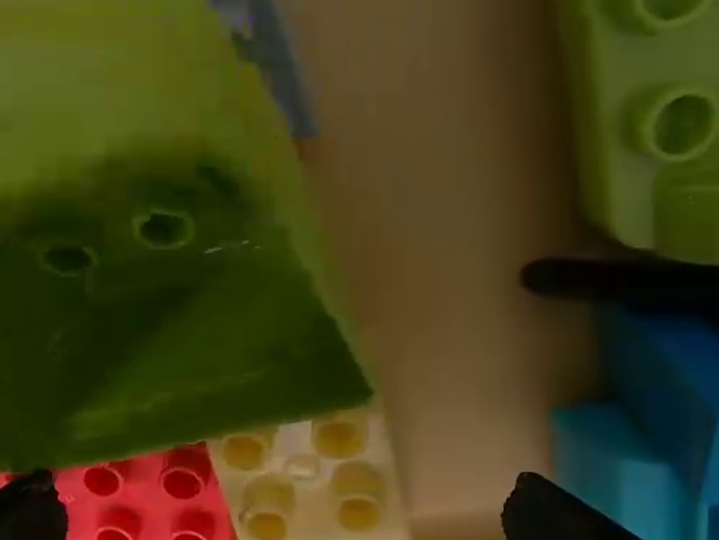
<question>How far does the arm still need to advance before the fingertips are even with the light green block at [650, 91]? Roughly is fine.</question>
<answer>5 mm</answer>
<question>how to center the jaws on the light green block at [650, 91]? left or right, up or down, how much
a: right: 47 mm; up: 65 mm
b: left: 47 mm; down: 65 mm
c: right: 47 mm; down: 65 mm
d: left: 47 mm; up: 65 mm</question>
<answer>a</answer>
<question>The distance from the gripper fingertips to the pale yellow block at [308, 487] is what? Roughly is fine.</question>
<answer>11 mm</answer>
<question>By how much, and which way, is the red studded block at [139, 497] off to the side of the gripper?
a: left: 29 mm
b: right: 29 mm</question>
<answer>a</answer>
